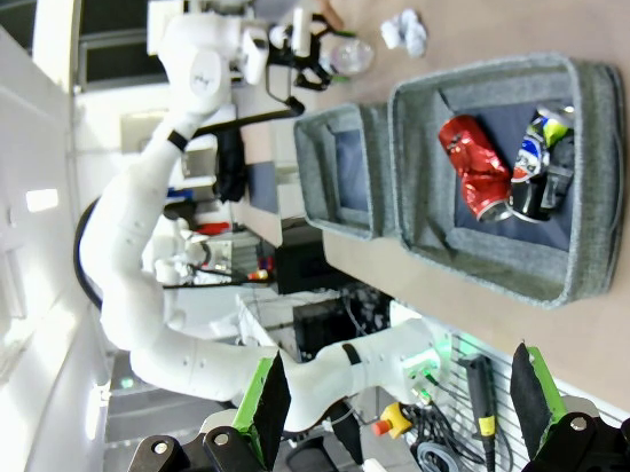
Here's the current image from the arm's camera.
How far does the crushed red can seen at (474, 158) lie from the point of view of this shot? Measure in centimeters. 45.8 centimeters
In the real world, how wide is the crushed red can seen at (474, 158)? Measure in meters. 0.050 meters
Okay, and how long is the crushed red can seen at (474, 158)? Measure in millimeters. 129 millimeters
